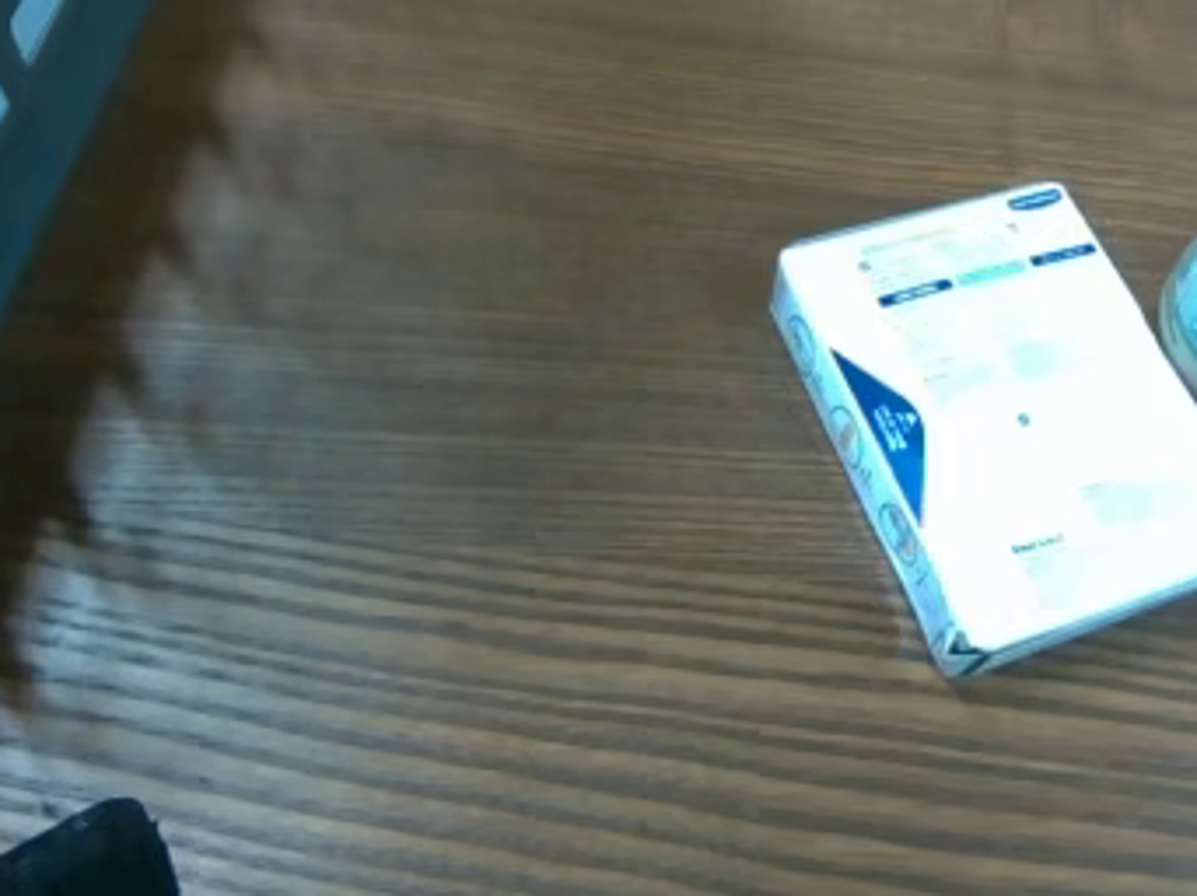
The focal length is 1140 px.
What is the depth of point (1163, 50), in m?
0.357
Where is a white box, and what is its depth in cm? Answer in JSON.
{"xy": [1058, 502], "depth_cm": 24.9}
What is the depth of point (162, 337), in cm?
27.3
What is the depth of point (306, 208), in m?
0.295
